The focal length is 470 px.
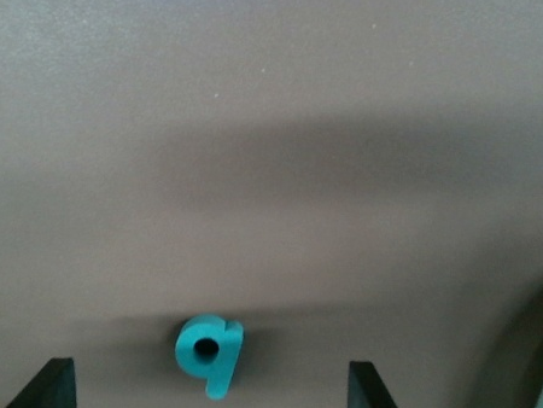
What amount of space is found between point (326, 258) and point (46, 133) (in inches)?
4.52

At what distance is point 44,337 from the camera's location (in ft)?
0.607

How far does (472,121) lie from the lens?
17.3 centimetres

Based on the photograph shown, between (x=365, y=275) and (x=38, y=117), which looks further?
(x=365, y=275)

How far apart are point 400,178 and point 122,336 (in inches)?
4.96

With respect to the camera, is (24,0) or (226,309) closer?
(24,0)

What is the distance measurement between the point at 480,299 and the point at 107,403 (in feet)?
0.523

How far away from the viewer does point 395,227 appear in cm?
18.1

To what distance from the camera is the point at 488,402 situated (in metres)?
0.201

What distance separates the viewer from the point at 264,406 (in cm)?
19.8

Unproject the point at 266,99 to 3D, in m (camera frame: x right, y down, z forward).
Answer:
(-0.002, -0.037, 0.167)

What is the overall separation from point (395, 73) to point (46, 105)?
0.411ft

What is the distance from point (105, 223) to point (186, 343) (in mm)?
56

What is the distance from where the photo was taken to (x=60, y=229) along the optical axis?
175mm

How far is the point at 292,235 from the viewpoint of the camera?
0.180 m

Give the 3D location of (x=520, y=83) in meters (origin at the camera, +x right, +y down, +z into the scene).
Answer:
(0.089, -0.043, 0.170)

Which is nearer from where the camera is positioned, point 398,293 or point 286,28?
point 286,28

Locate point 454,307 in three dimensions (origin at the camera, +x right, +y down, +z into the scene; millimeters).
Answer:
(73, 41, 190)

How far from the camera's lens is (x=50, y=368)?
13.5 cm

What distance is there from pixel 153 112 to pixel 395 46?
0.290ft

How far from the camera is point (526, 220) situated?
183mm
